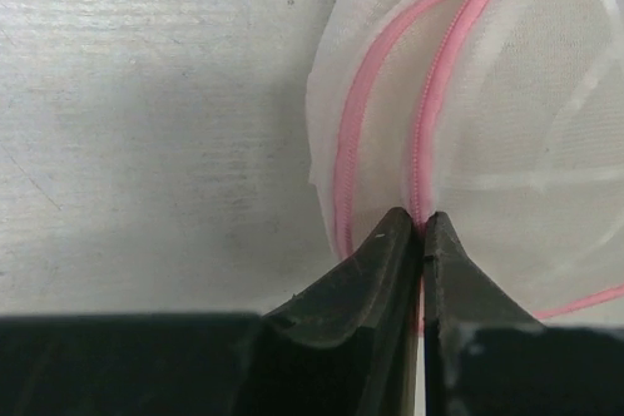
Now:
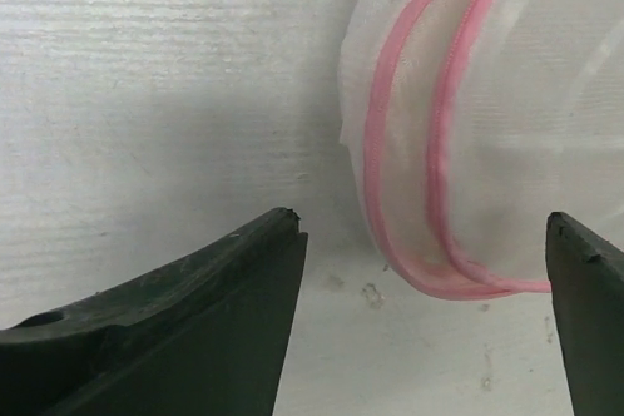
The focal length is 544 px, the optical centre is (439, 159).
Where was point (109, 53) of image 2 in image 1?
[3, 67]
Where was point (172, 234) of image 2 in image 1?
[85, 271]
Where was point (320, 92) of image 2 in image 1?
[256, 108]
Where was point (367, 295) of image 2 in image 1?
hidden
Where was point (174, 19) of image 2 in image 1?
[83, 28]
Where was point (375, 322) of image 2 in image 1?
hidden
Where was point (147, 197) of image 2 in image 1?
[54, 230]
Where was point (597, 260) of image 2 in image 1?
on the gripper
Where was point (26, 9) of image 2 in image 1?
out of view
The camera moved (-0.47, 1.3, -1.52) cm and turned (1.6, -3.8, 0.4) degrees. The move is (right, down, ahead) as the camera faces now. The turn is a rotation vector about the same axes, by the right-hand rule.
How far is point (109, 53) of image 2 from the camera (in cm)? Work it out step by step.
Match in image 1: (3, 67)
Lens distortion: too large to triangulate
Depth ≈ 16.2 cm
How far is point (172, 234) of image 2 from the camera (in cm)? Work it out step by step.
Match in image 1: (85, 271)
Lens distortion: small
With the camera's turn undone = (85, 271) rotated by (-1.6, 3.8, -0.4) degrees = (133, 284)
Disparity in y = 284 − 234 = 50 px
Pixels from centre = 284 − 159 = 125 px
Depth = (focal length × move down − pixels from centre × move ahead) / disparity = (544 × 1.3 − 125 × (-1.52)) / 50 = (707.2 − (-190)) / 50 = 897.2 / 50 = 17.9 cm
